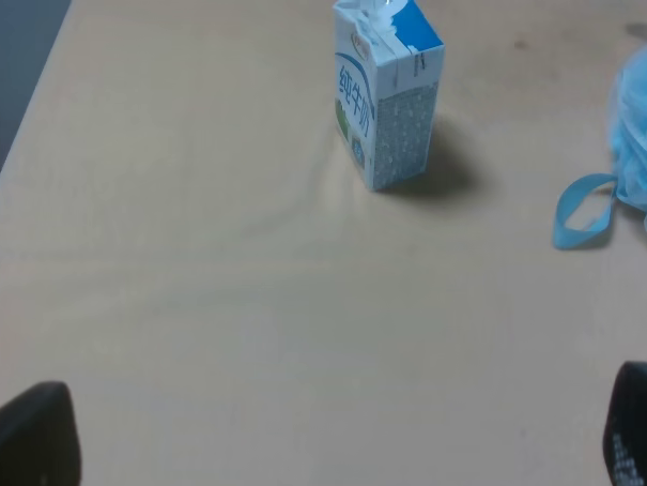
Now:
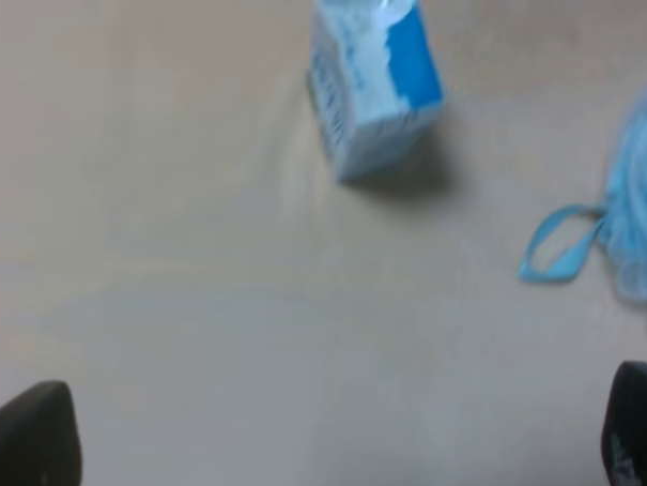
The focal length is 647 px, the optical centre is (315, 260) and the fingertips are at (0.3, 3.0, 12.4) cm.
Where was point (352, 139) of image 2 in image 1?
[376, 96]
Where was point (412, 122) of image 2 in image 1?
[421, 69]
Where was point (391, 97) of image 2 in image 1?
[401, 47]
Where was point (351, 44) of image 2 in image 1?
[365, 27]
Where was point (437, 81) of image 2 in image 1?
[437, 37]
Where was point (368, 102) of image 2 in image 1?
[383, 52]
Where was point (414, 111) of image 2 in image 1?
[421, 53]
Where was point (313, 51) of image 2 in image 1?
[338, 71]
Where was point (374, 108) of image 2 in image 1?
[389, 55]
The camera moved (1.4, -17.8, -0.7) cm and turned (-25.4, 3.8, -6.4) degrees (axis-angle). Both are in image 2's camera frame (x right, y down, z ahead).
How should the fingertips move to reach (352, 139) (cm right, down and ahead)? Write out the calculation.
Same point in image 1: (376, 96)
Lens distortion: small
Without the rotation = (376, 96) rotated by (25.4, -3.8, 6.4) degrees = (383, -264)
Parallax in y = -264 - 139 = -403 px
Pixels from centre = -264 - 260 = -524 px
Depth = (focal length * move down - pixels from centre * move ahead) / parallax = (647 * (-17.8) - (-524) * (-0.7)) / (-403) = (-11516.6 - 366.8) / (-403) = -11883.4 / (-403) = 29.5 cm
Right of the camera = (x - centre x) * depth / focal length = (352 - 315) * 29.5 / 647 = 1.7 cm
Down from the camera = (y - centre y) * depth / focal length = (139 - 260) * 29.5 / 647 = -5.5 cm
From the fingertips = (right, down, depth) - fingertips = (1.7, -5.5, 29.5) - (0.3, 3.0, 12.4) = (1.4, -8.5, 17.1) cm
Would the fingertips close on that exact spot? no
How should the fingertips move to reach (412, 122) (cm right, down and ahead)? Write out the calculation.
Same point in image 1: (421, 69)
Lens distortion: small
Without the rotation = (421, 69) rotated by (25.4, -3.8, 6.4) degrees = (445, -297)
Parallax in y = -297 - 122 = -419 px
Pixels from centre = -297 - 260 = -557 px
Depth = (focal length * move down - pixels from centre * move ahead) / parallax = (647 * (-17.8) - (-557) * (-0.7)) / (-419) = (-11516.6 - 389.9) / (-419) = -11906.5 / (-419) = 28.4 cm
Right of the camera = (x - centre x) * depth / focal length = (412 - 315) * 28.4 / 647 = 4.3 cm
Down from the camera = (y - centre y) * depth / focal length = (122 - 260) * 28.4 / 647 = -6.1 cm
From the fingertips = (right, down, depth) - fingertips = (4.3, -6.1, 28.4) - (0.3, 3.0, 12.4) = (4.0, -9.1, 16.0) cm
Would the fingertips close on that exact spot? no
